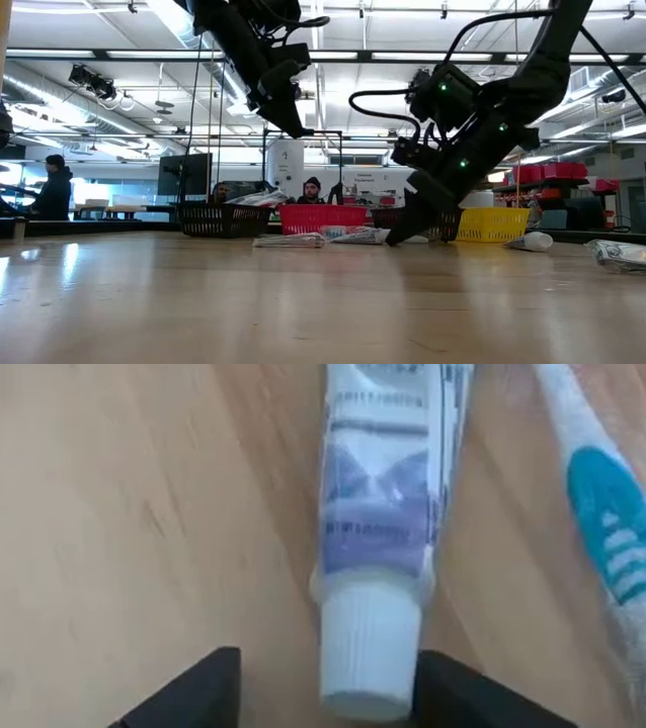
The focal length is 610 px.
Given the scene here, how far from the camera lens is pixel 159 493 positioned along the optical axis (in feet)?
0.416

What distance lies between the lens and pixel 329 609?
3.95 inches

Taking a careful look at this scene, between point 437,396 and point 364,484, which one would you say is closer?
point 364,484

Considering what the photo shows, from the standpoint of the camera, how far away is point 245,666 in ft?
0.368

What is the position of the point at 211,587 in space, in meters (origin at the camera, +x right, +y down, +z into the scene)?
(-0.022, 0.008, 0.119)

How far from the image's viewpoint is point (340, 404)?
12.8 cm

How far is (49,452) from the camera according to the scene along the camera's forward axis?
129 millimetres

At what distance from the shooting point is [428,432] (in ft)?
0.405

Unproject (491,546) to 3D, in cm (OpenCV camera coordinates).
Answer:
(3.5, 0.0, 12.8)

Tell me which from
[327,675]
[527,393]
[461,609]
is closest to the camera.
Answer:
[327,675]

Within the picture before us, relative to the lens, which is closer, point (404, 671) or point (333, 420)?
point (404, 671)

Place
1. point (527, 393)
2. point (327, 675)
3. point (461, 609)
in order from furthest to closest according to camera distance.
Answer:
point (527, 393) > point (461, 609) > point (327, 675)

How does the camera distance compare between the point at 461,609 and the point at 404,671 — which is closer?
the point at 404,671

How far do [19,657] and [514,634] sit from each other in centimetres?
9.5

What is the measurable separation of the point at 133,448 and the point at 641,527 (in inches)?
4.10

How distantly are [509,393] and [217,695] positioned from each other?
10.2 centimetres

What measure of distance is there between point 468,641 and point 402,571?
0.026 meters

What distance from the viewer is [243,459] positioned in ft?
0.433

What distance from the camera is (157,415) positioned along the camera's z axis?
0.445ft

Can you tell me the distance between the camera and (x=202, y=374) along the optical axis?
14.2 cm

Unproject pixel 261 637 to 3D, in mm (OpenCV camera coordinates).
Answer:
(-12, 17, 115)

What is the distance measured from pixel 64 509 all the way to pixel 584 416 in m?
0.113
